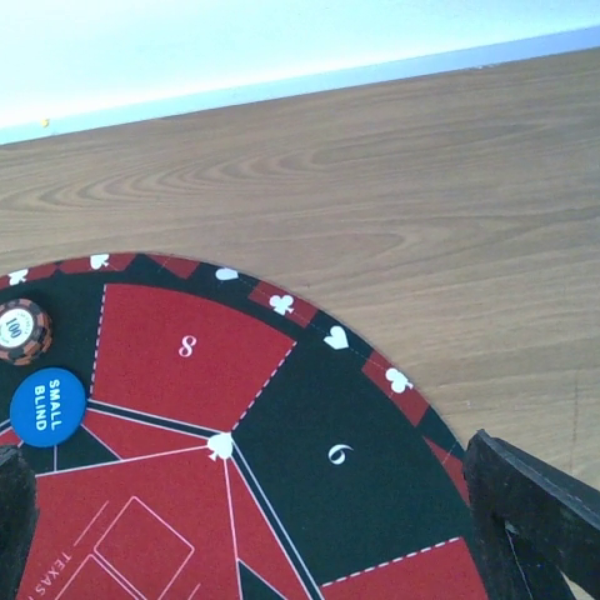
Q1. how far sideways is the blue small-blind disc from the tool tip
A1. Left 0.122 metres

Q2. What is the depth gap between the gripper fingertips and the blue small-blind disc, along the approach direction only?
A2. Around 0.170 metres

